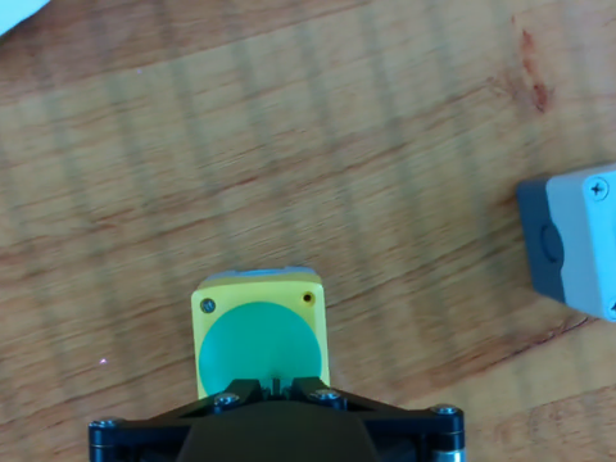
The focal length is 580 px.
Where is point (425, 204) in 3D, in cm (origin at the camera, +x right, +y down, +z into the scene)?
(7.5, -1.7, 37.3)

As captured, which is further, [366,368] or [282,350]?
[366,368]

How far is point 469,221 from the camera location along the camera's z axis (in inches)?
14.76

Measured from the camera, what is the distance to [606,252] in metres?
0.295

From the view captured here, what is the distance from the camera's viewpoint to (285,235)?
1.208 ft

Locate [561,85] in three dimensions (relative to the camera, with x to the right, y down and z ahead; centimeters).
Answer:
(15.8, -9.1, 37.3)

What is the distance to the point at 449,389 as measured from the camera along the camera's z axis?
1.251ft

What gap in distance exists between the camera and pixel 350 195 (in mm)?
369

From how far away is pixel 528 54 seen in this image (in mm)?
370

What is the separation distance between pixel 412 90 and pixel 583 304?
0.159 m

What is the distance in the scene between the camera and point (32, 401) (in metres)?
0.364

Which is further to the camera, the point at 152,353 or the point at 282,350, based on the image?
the point at 152,353

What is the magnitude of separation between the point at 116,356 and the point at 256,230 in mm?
121

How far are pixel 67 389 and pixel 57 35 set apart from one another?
0.222 meters

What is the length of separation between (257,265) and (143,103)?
12.3cm

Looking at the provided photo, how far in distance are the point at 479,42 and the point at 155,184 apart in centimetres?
22.0

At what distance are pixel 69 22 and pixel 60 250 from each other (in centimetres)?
14.1

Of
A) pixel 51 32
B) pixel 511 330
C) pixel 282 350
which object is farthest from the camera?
pixel 511 330

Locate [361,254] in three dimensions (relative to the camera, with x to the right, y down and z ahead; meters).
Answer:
(0.034, 0.015, 0.372)

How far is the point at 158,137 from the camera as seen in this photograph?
359 mm

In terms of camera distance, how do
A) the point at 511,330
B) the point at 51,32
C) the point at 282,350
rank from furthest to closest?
the point at 511,330, the point at 51,32, the point at 282,350

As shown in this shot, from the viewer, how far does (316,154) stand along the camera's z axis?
366mm
